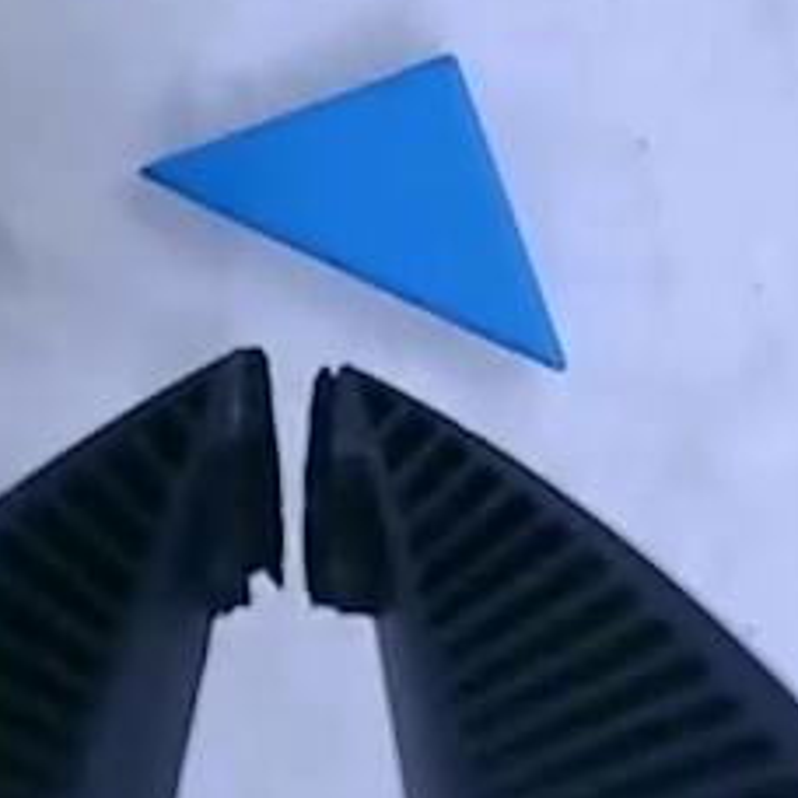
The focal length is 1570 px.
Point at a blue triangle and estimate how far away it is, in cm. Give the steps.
Location: (372, 180)
Edges: (350, 275), (452, 56)
Size in pixels = √((452 − 350)² + (275 − 56)²) = 242 px
Actual size ≈ 2.5 cm
Distance from the camera = focal length × actual size / size in pixels = 1570 × 2.5 / 242 = 16.2 cm
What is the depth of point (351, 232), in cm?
16.1
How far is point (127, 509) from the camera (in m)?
0.11
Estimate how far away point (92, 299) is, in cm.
16.8
